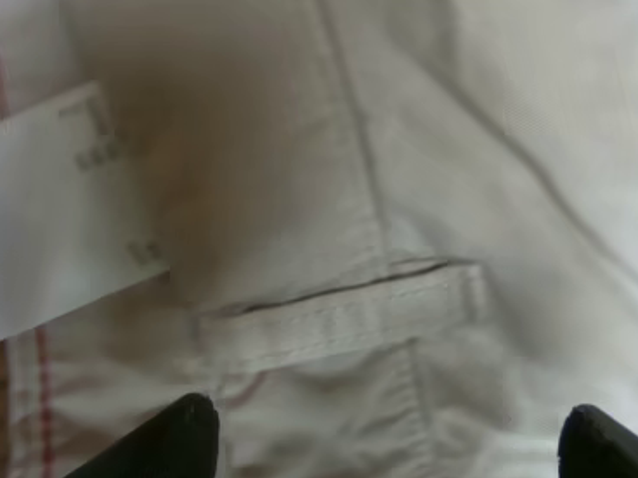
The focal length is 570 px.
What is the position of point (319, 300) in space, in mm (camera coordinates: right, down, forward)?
(1, 13, 124)

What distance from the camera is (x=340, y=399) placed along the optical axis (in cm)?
12.9

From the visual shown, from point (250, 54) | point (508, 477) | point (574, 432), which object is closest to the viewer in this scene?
point (574, 432)

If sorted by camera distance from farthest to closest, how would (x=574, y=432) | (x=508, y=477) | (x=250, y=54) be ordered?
(x=508, y=477)
(x=250, y=54)
(x=574, y=432)

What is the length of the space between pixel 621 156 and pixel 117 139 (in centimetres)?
10.8

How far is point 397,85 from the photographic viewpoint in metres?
0.12

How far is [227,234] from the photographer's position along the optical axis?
0.12 meters

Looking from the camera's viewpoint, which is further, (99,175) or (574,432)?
(99,175)

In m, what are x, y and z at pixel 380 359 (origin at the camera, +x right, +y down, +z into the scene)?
(0.014, 0.027, 0.127)

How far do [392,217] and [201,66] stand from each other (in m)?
0.05

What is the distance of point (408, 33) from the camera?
0.374 ft

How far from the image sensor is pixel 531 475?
5.31 inches

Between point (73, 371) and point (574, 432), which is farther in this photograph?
point (73, 371)

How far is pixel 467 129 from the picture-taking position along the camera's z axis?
4.66 inches

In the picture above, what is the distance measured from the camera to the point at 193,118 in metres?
0.12

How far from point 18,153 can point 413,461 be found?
0.11m

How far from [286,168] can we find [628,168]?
0.08 m

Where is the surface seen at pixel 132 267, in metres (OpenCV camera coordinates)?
(-0.038, 0.006, 0.121)

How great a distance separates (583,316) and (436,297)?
3.7cm

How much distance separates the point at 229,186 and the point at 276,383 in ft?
0.15

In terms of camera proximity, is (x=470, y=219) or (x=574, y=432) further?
(x=470, y=219)

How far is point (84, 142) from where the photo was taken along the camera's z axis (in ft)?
0.38

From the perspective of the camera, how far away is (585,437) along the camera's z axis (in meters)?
0.08
